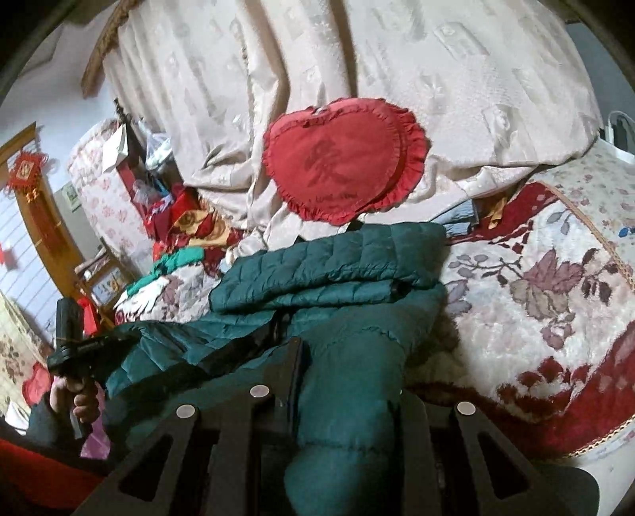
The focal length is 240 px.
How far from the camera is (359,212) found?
2.014 ft

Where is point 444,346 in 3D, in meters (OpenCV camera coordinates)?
(0.145, 0.078, 0.247)

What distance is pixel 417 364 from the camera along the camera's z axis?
0.247m

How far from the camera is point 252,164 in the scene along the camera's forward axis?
0.731 m

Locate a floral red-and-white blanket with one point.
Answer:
[556, 302]

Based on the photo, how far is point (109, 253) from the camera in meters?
1.237

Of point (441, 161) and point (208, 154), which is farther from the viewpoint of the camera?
point (208, 154)

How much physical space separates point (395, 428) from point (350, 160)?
584mm

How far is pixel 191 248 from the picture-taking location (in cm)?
88.9

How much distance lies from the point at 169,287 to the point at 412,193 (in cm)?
82.7

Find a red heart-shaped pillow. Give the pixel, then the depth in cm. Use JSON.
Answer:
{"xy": [341, 163], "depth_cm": 55.1}

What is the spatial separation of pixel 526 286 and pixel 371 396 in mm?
339

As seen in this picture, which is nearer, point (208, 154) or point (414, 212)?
point (414, 212)

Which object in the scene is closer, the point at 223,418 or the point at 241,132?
the point at 223,418

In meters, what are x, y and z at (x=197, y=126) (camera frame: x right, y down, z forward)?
(-0.611, -0.761, 0.935)

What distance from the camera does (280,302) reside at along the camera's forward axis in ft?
1.151

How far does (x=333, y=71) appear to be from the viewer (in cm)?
52.3

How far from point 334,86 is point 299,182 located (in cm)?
32.9

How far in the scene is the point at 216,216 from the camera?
98.7 centimetres

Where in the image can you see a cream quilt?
[397, 60]
